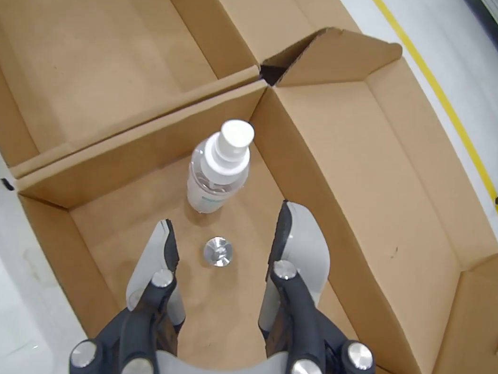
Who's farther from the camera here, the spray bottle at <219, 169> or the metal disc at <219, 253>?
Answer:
the metal disc
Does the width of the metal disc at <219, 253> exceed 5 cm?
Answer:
nope
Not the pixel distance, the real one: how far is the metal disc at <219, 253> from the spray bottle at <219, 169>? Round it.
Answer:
~12 cm
